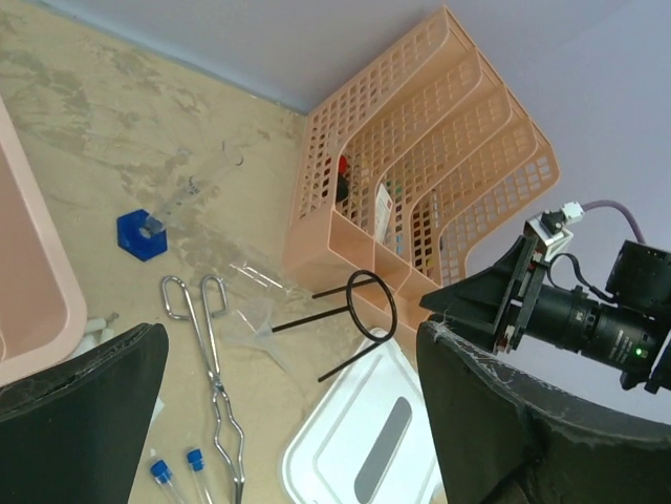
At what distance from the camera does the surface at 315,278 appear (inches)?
23.2 inches

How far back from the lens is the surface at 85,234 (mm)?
414 millimeters

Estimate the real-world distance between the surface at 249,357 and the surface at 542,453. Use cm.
45.6 centimeters

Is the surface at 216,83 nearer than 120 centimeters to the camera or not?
Yep

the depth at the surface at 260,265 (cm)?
56.5 centimeters

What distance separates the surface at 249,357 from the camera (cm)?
49.9 centimeters

